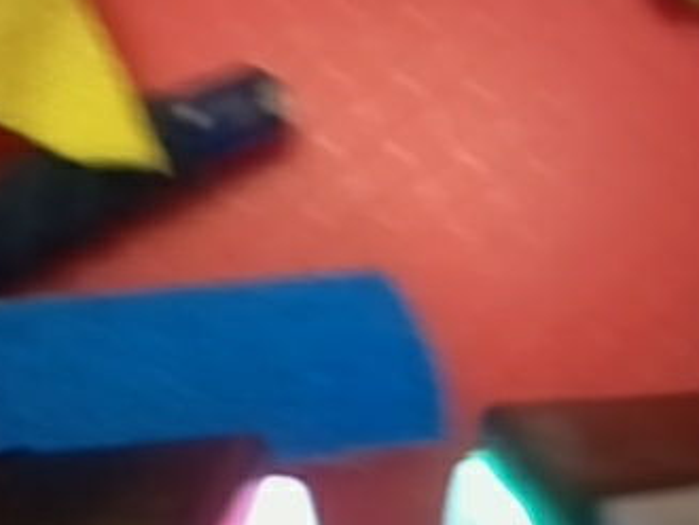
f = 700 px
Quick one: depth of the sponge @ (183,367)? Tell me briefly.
10.1cm from the camera.
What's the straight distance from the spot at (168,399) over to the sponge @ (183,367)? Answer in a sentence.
They're about 0.5cm apart.
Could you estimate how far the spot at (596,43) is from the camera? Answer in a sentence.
It's 11.6cm away.
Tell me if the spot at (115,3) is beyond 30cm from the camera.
No
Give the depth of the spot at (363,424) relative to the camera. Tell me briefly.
10.1cm from the camera.
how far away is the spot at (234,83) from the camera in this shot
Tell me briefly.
11.2cm or so.
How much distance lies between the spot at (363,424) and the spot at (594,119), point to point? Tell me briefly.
Around 6.4cm.
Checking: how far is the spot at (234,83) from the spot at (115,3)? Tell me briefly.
2.8cm
